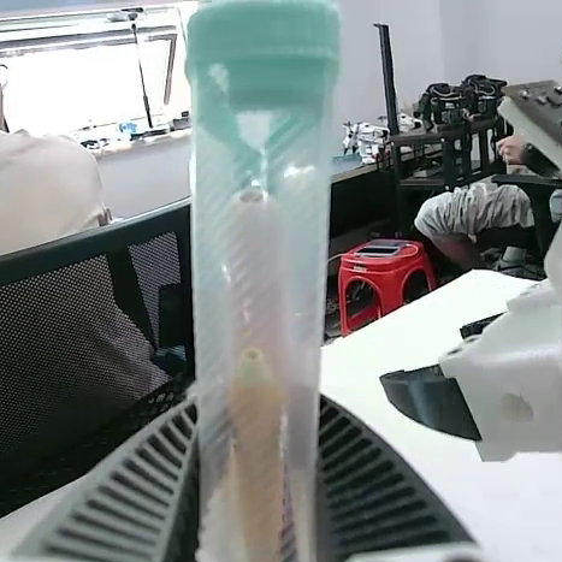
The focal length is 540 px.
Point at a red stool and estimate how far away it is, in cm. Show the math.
Location: (391, 265)
Opposite edges: (339, 297), (426, 253)
Size in pixels = √((426 - 339)² + (297 - 253)²) = 97 px
True size ≈ 32.9 cm
Depth = focal length · true size / size in pixels = 540 · 32.9 / 97 = 183.2 cm
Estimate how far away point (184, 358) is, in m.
0.77
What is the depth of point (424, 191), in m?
1.92
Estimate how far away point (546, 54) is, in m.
2.19
